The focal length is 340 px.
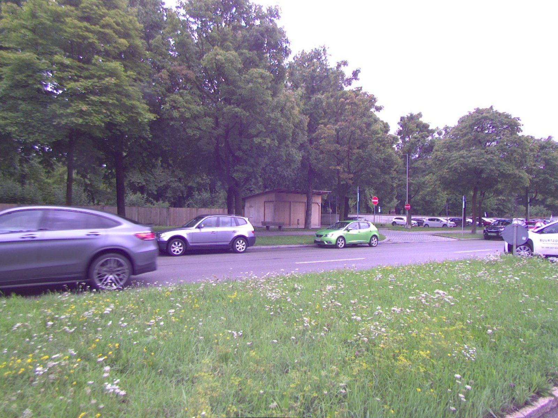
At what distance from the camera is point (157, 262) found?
6.74 metres

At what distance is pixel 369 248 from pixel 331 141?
8.26 metres

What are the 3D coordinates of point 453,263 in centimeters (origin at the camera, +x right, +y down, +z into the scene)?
(443, 133, 891)

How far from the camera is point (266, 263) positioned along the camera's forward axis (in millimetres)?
10143

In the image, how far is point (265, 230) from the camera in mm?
25934

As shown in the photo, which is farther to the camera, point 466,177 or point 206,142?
point 466,177

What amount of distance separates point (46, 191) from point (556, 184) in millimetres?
64432

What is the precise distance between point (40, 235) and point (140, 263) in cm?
174

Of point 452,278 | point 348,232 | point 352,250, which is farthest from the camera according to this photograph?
point 348,232

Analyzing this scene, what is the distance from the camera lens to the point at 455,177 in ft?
103

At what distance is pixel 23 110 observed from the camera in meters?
11.8

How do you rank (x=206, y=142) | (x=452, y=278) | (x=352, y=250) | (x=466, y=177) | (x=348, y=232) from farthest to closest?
1. (x=466, y=177)
2. (x=348, y=232)
3. (x=206, y=142)
4. (x=352, y=250)
5. (x=452, y=278)

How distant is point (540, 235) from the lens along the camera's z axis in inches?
483

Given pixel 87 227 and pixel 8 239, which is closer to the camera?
pixel 8 239

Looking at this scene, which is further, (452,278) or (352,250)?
(352,250)

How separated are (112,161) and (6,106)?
12.1 metres

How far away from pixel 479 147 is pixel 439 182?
4558 mm

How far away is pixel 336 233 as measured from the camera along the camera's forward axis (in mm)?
18091

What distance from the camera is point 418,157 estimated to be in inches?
1755

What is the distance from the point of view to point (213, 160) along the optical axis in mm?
22158

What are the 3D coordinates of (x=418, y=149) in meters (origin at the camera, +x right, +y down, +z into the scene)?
(16.90, -6.89, 42.45)

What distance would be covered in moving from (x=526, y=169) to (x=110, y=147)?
3717 cm

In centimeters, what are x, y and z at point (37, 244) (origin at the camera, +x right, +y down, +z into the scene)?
(-415, 58, 572)
